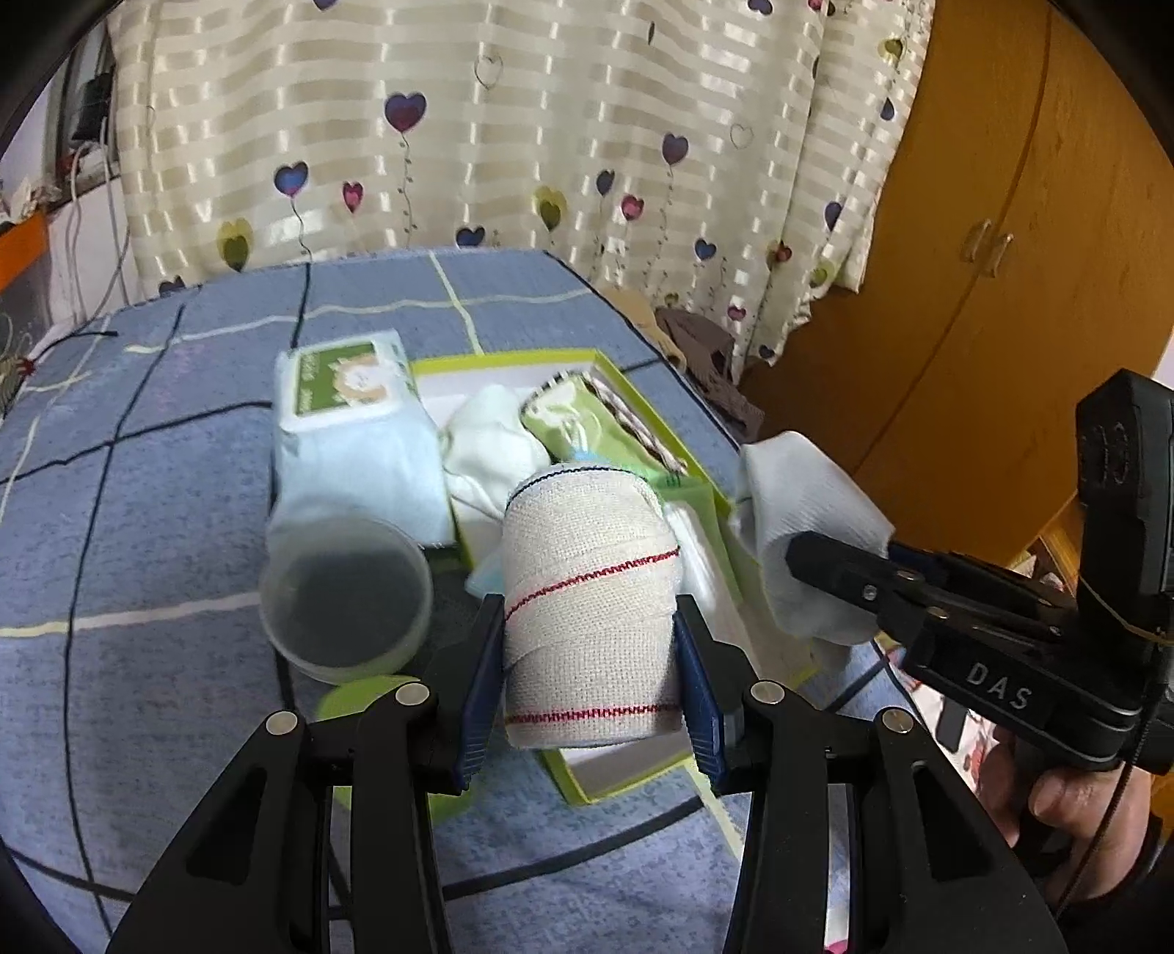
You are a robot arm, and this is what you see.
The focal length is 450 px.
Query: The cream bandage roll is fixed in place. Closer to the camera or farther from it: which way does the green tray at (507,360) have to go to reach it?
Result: Closer
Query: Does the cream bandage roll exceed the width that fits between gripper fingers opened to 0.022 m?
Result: Yes
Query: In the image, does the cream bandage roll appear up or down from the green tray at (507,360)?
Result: Down
